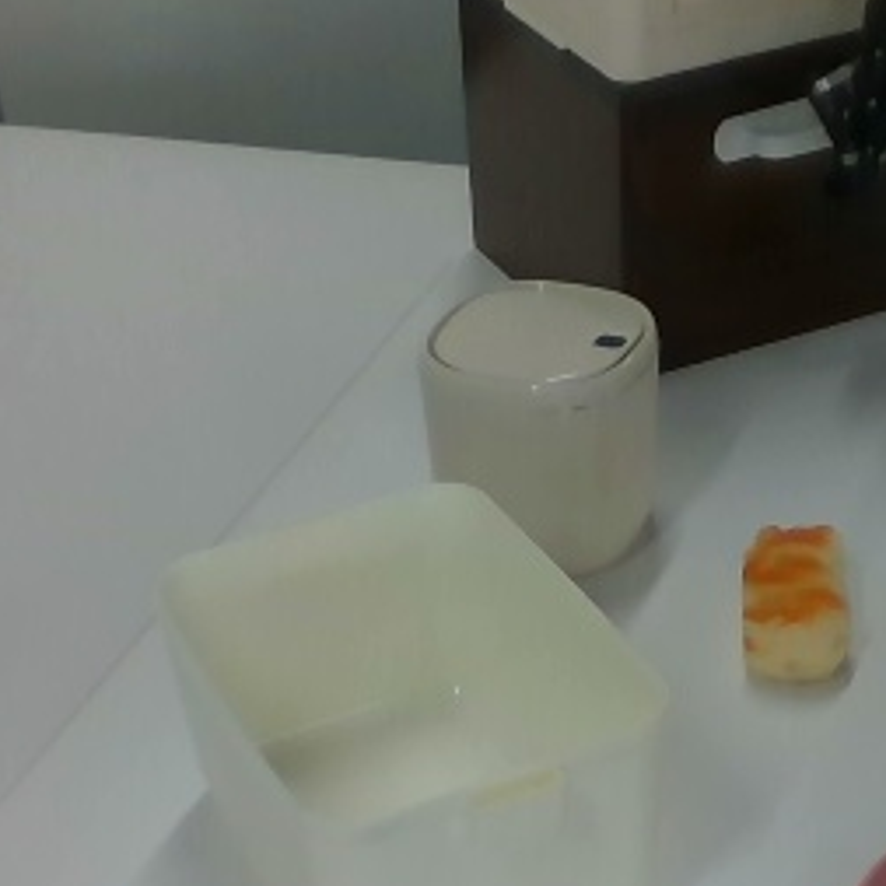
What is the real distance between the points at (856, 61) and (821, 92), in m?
0.03
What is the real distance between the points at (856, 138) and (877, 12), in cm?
9.3
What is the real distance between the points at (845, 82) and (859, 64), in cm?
1.3
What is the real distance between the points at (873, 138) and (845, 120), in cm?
3.6
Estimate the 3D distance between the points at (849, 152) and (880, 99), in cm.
5.6
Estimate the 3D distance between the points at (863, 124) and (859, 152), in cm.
2.2
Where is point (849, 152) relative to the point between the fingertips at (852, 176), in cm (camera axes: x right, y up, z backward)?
-0.7, 1.0, 2.7
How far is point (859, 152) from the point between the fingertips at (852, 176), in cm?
3.3
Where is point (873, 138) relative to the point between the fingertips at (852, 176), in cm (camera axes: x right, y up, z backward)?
0.5, 1.4, 4.8
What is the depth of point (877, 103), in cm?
135.0
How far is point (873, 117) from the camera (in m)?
1.36
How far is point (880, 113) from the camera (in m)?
1.35
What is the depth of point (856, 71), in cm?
132.5
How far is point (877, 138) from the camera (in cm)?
137.9
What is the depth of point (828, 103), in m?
1.33
